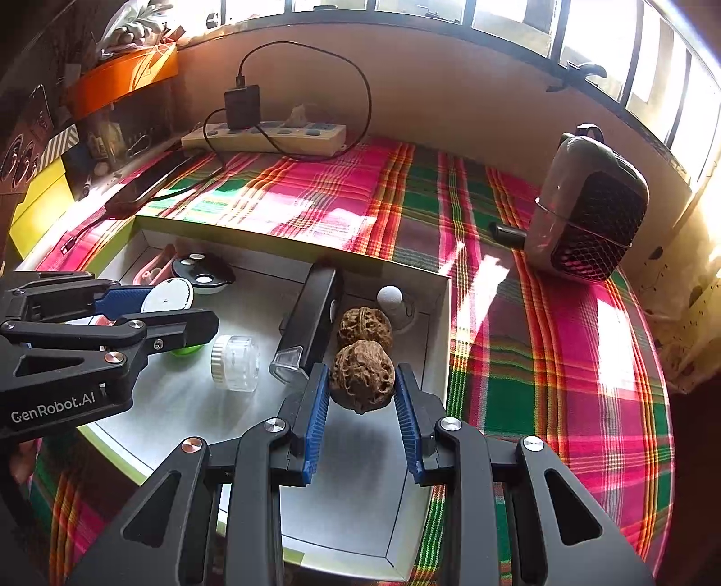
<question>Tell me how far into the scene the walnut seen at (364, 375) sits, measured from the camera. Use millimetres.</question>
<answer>That's 104 mm.</answer>
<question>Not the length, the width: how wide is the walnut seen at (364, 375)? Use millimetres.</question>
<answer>It measures about 26 mm.</answer>
